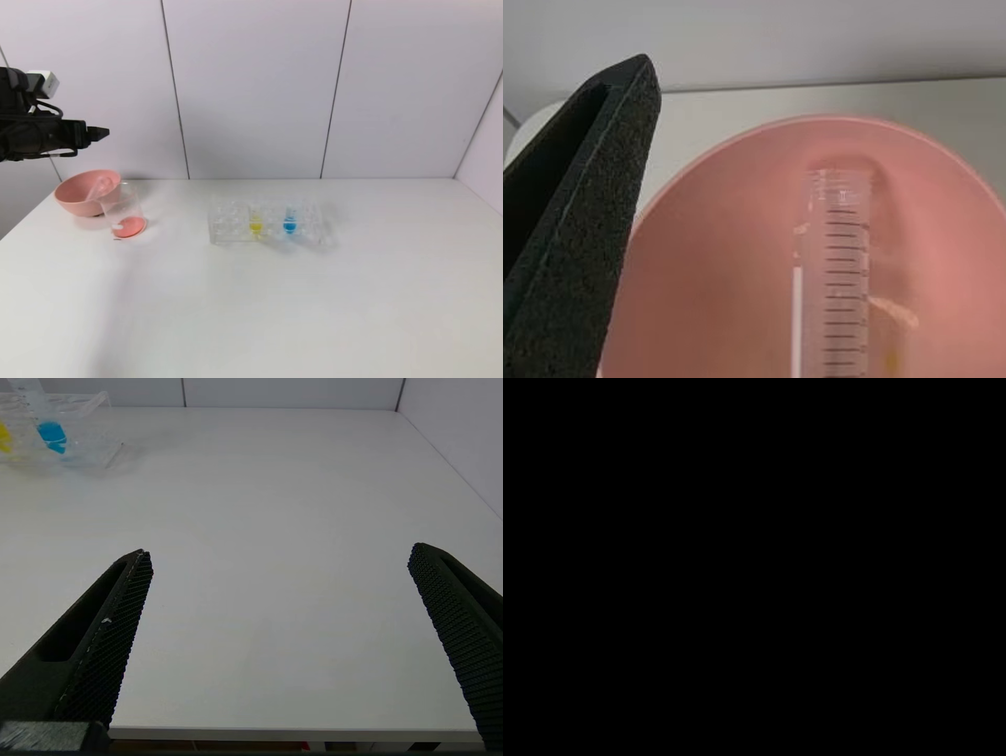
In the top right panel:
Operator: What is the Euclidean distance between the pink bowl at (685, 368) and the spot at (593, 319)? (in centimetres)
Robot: 22.9
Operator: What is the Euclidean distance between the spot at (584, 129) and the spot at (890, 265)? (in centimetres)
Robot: 24.5
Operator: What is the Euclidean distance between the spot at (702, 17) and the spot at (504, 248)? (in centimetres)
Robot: 28.4
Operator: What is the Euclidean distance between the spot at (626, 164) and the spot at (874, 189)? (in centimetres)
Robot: 22.4
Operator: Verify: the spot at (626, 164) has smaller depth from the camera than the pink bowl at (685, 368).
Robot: Yes.
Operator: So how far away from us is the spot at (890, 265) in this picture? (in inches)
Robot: 13.2
